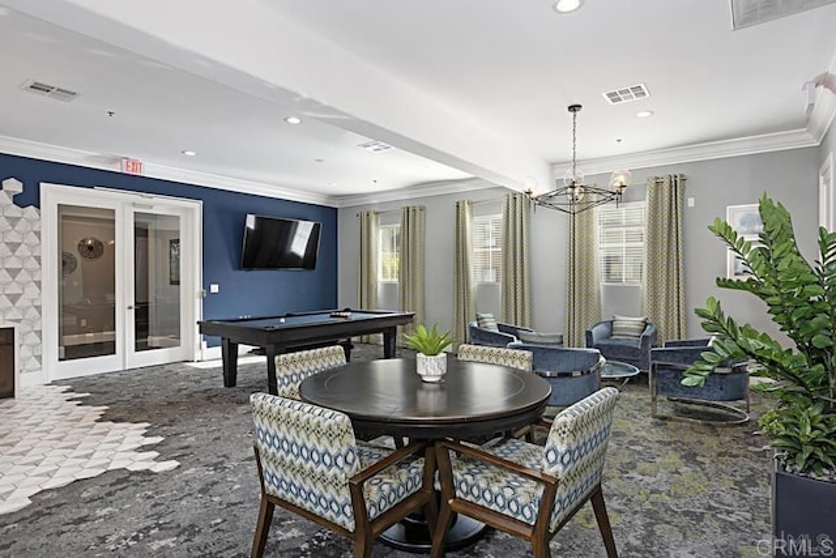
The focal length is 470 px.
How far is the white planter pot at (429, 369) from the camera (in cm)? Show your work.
Endpoints: (415, 366), (447, 366)
True size ≈ 17.7 cm
Size in pixels = 447 − 415 = 32 px
Distance from the camera = focal length × true size ÷ size in pixels = 470 × 17.7 ÷ 32 = 260.0 cm
